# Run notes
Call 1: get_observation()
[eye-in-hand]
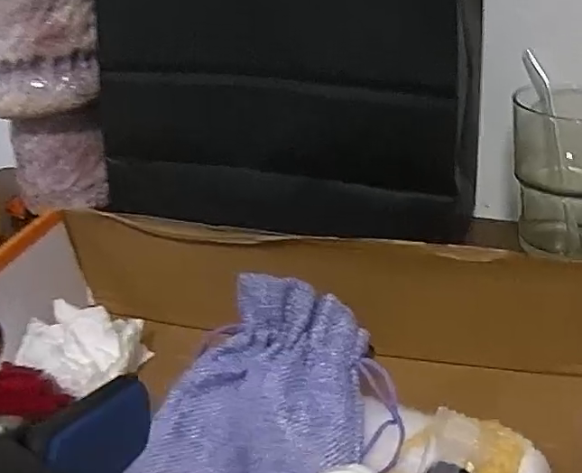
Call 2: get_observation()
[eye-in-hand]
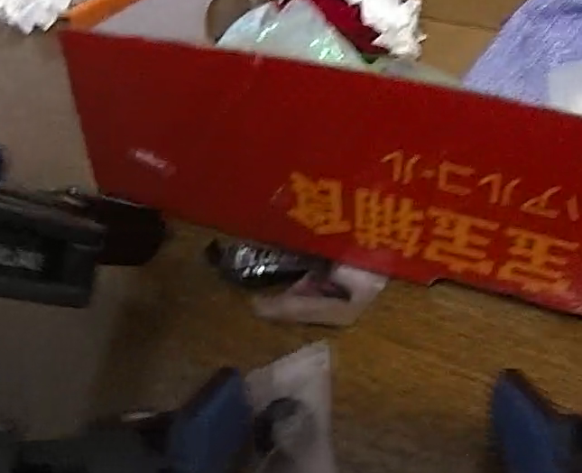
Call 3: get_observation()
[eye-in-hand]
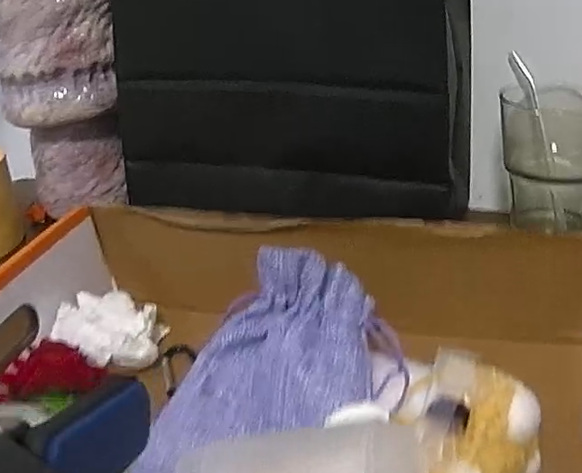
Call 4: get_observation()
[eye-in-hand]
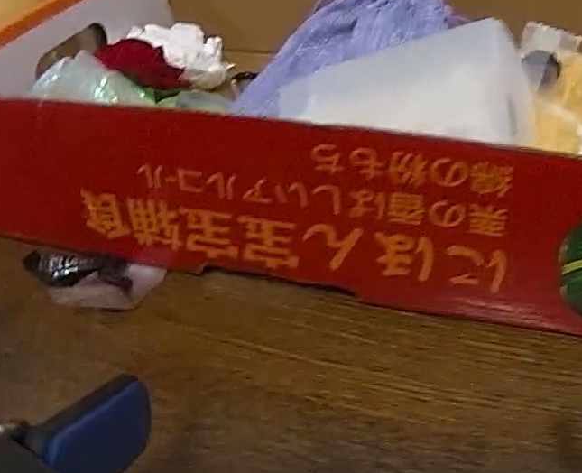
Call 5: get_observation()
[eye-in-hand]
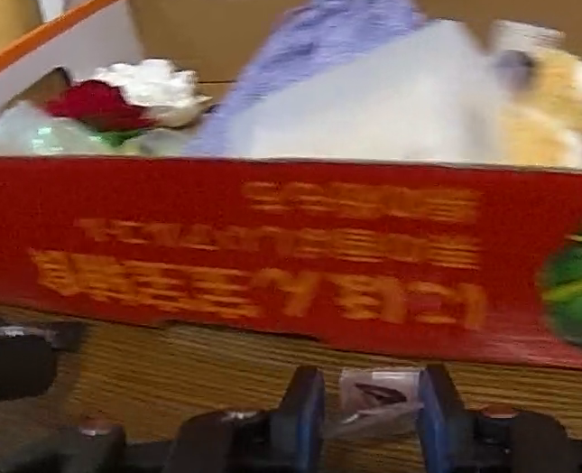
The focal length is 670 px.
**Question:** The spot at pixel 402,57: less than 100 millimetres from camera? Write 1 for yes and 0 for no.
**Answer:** 0

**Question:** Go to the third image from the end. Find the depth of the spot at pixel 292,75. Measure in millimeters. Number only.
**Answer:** 441

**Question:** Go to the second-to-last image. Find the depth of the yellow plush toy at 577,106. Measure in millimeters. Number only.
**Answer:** 245

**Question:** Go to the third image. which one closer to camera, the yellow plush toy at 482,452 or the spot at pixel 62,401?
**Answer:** yellow plush toy at 482,452

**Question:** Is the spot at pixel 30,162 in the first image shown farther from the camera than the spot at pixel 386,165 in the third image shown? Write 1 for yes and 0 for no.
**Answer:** 1

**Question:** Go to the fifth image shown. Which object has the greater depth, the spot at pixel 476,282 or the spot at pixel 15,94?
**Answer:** spot at pixel 15,94

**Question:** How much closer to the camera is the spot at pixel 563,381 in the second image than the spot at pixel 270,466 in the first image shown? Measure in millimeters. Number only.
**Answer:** 63

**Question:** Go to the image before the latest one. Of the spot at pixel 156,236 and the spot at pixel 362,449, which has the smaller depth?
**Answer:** spot at pixel 362,449

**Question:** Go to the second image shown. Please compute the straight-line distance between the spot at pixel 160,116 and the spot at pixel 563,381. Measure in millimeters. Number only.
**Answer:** 144

